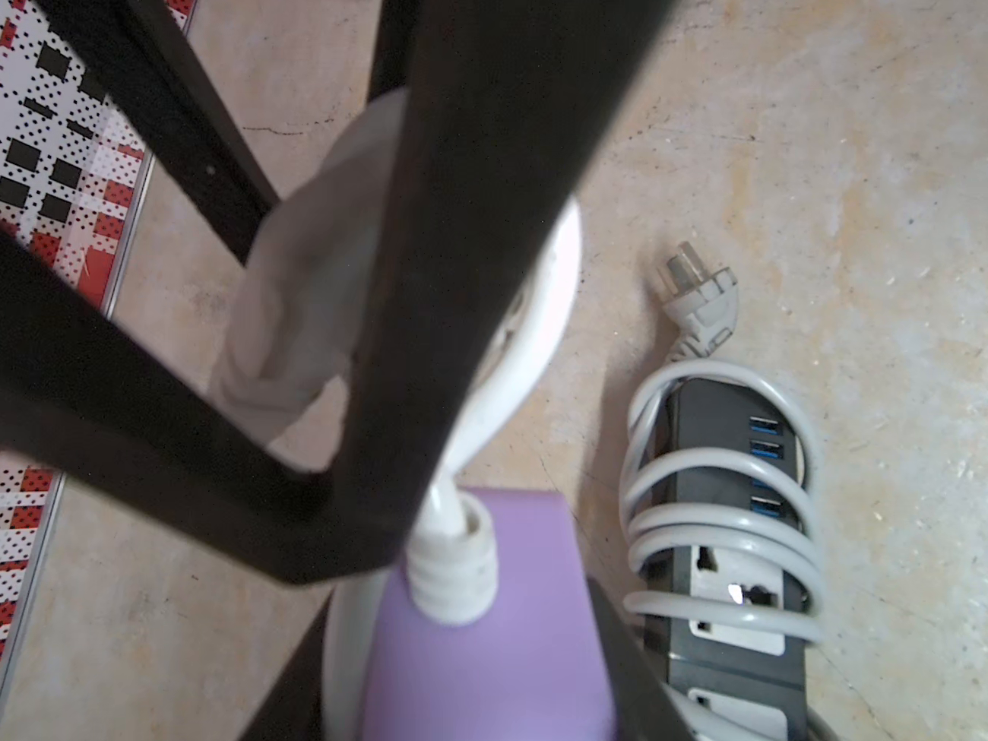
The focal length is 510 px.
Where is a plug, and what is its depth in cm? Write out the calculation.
Pixel: (700, 305)
Edges: (668, 299), (737, 299)
Size in pixels = 737 - 668 = 69 px
Actual size ~ 3.1 cm
Distance from the camera = focal length * actual size / size in pixels = 510 * 3.1 / 69 = 22.9 cm
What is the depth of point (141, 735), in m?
0.357
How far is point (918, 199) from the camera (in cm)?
24.0
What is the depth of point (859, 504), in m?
0.229
